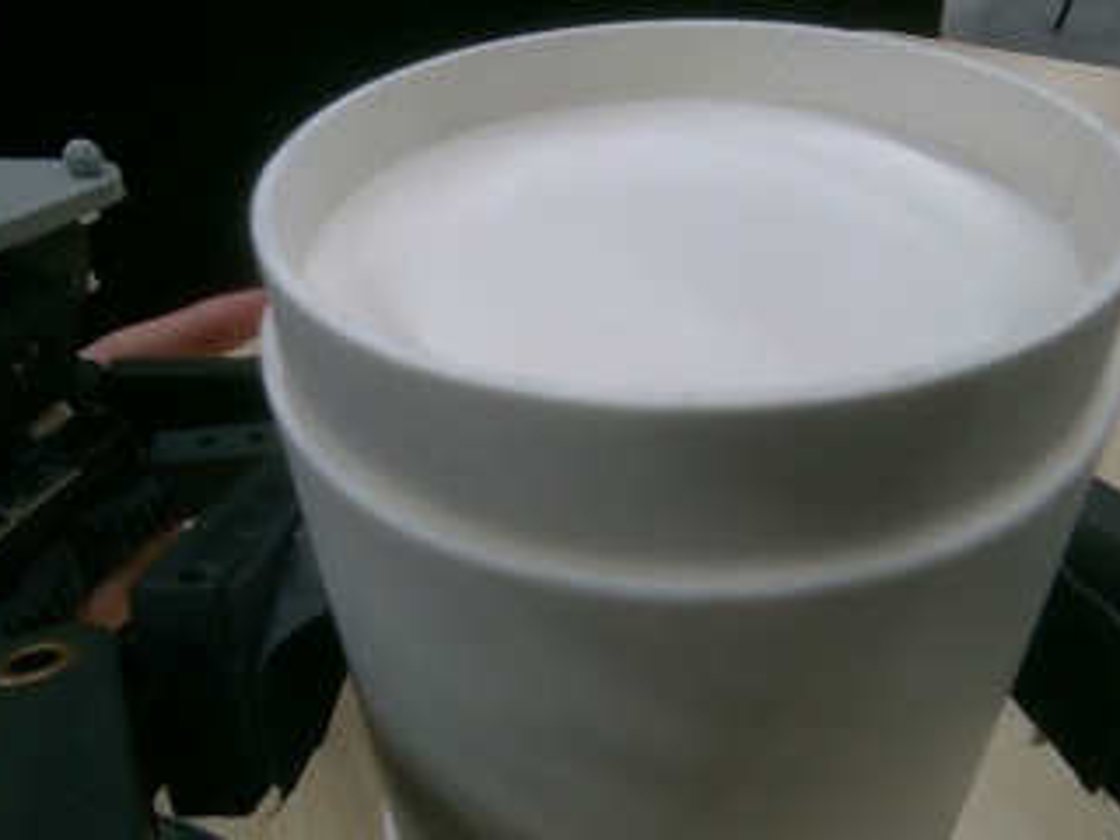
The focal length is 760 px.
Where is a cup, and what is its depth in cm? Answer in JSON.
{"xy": [701, 271], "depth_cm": 7.0}
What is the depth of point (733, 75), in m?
0.088
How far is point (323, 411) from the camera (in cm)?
5.2
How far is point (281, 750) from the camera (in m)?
0.071
